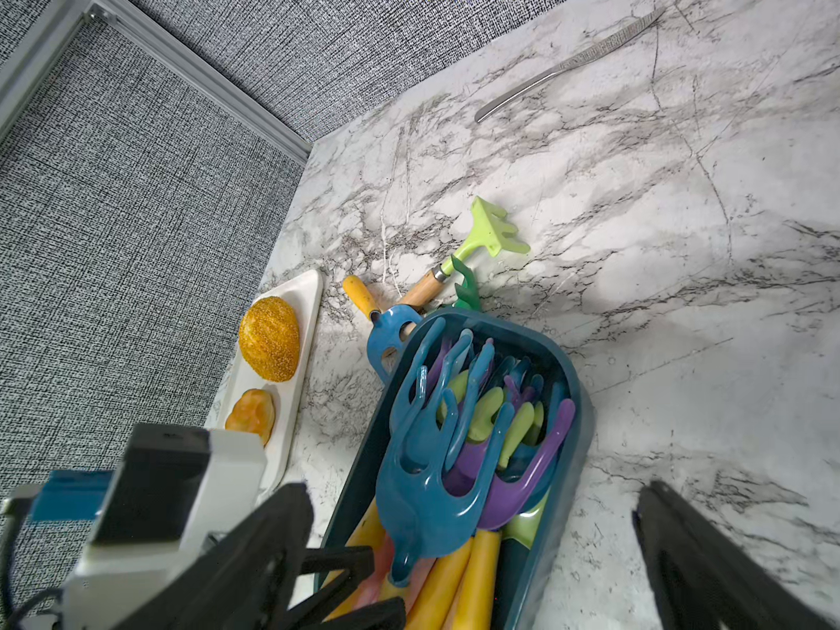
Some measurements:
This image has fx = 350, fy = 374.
Question: which way do i move the gripper sideways to get away from the dark teal storage box located at (536,563)?
Answer: left

Question: Would moving the gripper ahead by 11 centimetres carry its fingertips past the dark teal storage box located at (536,563)? (yes/no)
Answer: yes

Question: With respect to the yellow handle located at (354,287), is the dark teal storage box located at (536,563) on the right or the left as seen in the photo?
Answer: right

Question: Vertical direction only, in the image: which way is the yellow handle located at (354,287) from the dark teal storage box located at (536,563), up or down?
Answer: up

Question: Suppose the yellow handle located at (354,287) doesn't move. Would the dark teal storage box located at (536,563) have to travel farther from the camera or closer to the camera to reach it?
Answer: farther

